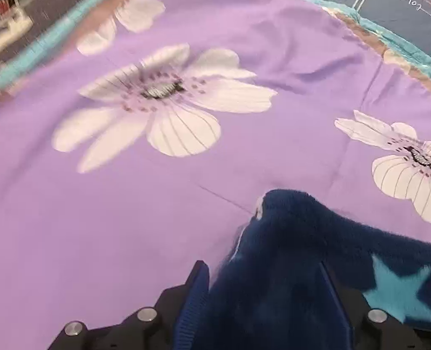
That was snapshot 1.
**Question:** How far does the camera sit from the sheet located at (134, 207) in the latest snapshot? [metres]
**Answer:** 0.198 metres

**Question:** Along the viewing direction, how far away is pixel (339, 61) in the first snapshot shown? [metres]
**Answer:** 0.403 metres

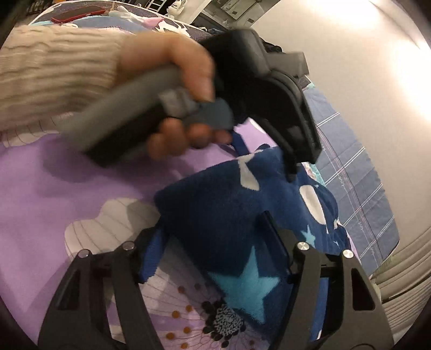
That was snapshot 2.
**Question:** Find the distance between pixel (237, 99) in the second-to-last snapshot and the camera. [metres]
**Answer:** 0.272 metres

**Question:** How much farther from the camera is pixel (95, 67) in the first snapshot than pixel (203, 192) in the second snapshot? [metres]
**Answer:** 0.228 metres

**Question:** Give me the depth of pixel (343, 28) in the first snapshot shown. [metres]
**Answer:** 0.435 metres

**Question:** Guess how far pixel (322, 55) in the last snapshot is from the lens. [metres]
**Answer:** 0.916 metres

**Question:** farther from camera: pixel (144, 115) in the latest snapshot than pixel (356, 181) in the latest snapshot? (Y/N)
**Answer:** N

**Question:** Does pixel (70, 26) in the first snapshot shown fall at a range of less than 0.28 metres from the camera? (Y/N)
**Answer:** N

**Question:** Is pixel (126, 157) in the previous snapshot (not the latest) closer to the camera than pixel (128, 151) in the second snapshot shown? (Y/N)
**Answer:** N

